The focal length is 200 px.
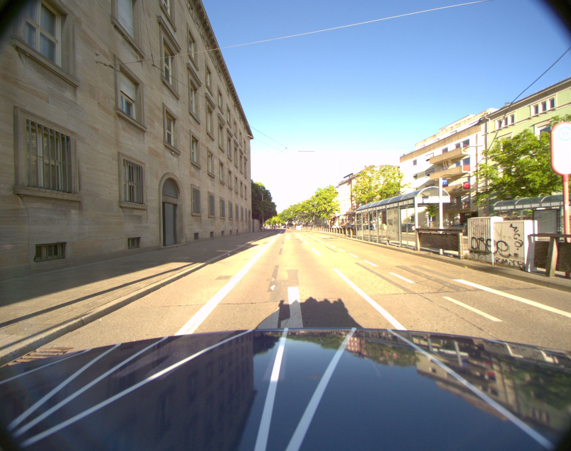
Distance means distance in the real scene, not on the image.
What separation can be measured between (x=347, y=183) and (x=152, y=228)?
61971 millimetres

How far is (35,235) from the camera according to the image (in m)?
5.92

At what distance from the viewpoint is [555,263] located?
4.63 meters

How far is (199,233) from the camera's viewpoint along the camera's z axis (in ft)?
55.0

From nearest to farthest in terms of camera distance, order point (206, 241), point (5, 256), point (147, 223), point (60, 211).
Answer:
point (5, 256), point (60, 211), point (147, 223), point (206, 241)

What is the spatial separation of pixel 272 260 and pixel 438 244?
7046 millimetres

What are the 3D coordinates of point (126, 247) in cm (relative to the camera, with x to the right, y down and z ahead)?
(-751, 93, 942)

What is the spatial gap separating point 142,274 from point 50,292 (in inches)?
80.9

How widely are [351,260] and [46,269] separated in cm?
1059

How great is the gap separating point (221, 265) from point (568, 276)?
33.4ft

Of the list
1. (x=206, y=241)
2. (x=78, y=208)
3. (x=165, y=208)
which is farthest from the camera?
(x=206, y=241)

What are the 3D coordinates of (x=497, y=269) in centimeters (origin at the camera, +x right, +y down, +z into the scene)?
(620, 121, 588)

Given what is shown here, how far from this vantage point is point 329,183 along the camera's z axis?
67812 mm

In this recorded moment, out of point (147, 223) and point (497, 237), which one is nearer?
point (497, 237)

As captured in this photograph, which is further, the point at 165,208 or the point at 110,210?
the point at 165,208

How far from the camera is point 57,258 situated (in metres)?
6.61

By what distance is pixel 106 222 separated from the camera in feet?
27.1

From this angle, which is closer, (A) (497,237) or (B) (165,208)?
(A) (497,237)

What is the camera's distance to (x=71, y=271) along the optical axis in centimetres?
681

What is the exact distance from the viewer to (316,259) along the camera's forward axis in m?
9.46

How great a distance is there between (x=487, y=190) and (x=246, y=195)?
3393 cm

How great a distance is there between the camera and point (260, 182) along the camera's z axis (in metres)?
61.6

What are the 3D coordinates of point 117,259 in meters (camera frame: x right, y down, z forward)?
(-7.35, 1.39, 8.72)
